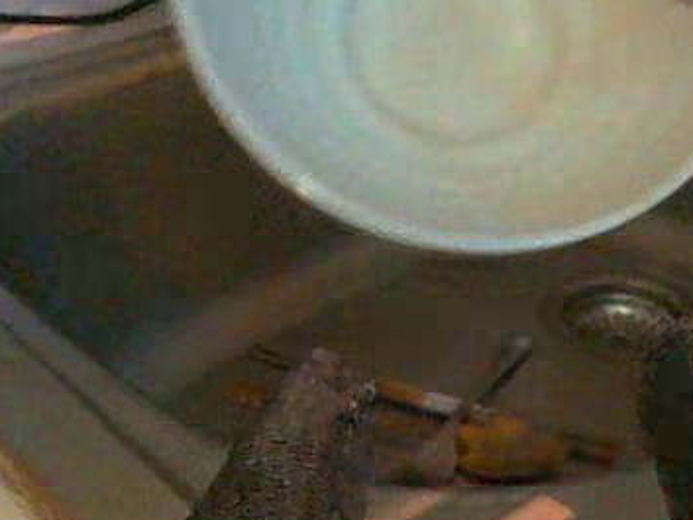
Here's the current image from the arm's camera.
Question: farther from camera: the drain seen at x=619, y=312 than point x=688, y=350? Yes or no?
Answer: Yes

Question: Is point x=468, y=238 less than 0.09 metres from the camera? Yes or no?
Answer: No

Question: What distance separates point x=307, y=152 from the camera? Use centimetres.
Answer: About 23.6 centimetres

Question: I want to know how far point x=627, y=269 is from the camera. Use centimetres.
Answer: About 57.3 centimetres

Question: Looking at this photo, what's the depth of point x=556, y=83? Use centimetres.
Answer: About 26.3 centimetres

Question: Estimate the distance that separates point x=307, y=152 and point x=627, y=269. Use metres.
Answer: About 0.404 metres

